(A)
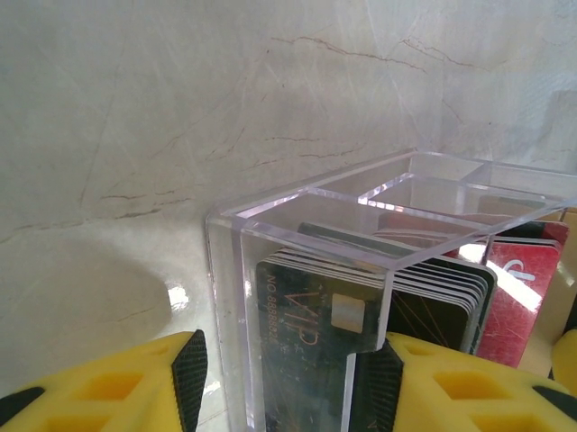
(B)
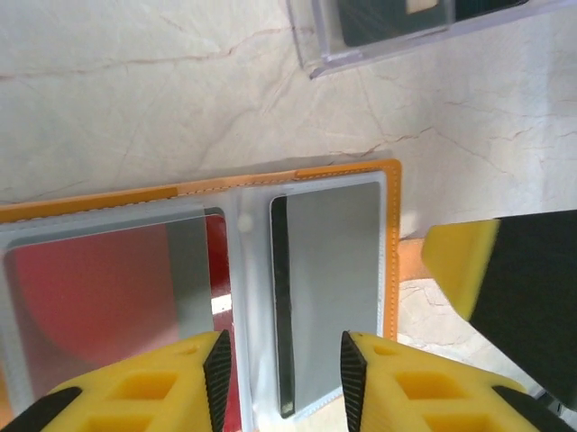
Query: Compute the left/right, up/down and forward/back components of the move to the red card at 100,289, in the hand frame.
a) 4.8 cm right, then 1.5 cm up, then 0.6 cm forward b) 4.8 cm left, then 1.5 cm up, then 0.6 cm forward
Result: b
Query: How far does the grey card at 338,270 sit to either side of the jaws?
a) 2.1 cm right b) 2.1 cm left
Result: a
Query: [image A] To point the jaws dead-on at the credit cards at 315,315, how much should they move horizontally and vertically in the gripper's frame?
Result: 0.8 cm right, then 1.0 cm up
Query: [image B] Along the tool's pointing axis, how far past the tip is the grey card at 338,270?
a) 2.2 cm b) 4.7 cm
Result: b
